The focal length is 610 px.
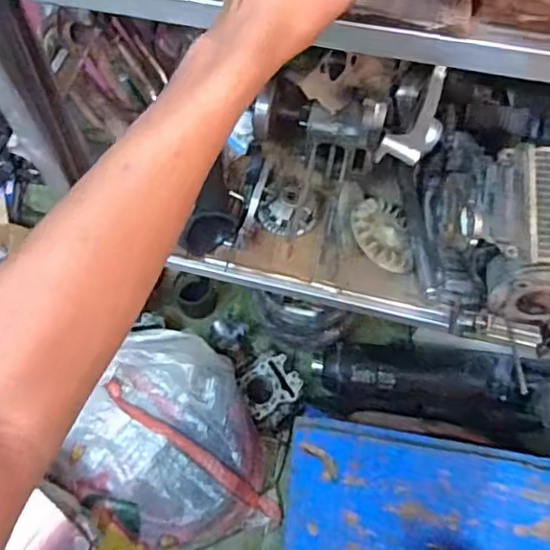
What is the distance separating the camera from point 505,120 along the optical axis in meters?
0.950

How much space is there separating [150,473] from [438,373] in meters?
0.643

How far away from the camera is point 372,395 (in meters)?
1.311

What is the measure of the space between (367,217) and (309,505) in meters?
0.407

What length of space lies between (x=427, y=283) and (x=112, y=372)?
65.5 cm

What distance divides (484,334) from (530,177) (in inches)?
10.46

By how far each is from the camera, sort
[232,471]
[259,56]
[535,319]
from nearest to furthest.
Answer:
[259,56]
[535,319]
[232,471]

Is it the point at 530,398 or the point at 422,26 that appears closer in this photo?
the point at 422,26

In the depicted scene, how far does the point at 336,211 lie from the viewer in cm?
96.9

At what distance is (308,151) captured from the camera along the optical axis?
2.969ft

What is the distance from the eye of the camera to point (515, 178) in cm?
72.7

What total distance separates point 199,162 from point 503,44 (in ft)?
0.904

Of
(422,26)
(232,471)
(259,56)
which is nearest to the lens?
(259,56)

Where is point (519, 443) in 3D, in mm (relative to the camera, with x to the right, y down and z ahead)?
(458, 301, 1271)

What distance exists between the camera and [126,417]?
1.217 m

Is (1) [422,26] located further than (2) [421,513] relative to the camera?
No

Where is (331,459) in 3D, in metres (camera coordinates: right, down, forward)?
(0.073, 0.242, 0.907)

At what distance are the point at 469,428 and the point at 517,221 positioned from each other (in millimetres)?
778

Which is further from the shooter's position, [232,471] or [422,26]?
[232,471]

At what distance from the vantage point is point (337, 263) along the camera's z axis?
0.974m

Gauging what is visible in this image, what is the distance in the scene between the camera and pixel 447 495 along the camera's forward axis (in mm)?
904

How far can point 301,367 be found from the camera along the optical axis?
1.417 meters

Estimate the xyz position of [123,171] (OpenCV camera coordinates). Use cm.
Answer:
(-8.4, -5.8, 32.5)
